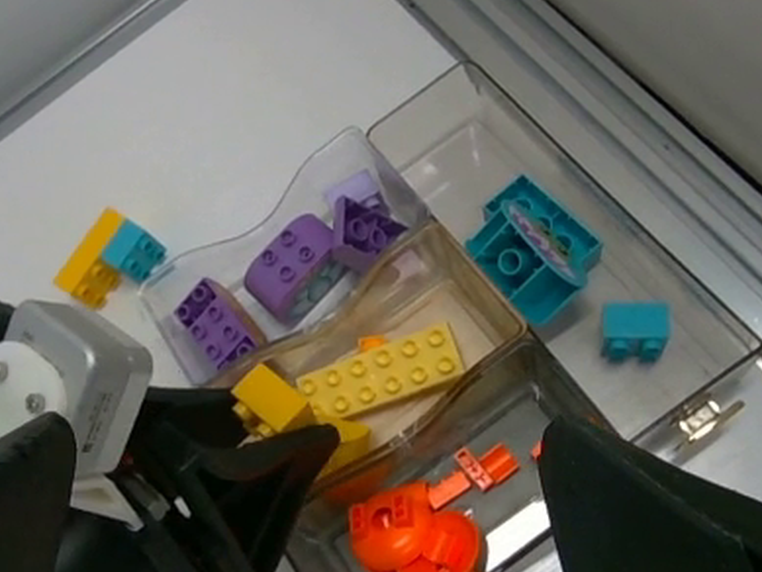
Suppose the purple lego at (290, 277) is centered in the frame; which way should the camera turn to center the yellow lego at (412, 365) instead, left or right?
right
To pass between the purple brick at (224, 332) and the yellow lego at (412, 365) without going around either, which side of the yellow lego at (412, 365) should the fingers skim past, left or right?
left
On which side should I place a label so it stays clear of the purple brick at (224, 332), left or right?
right
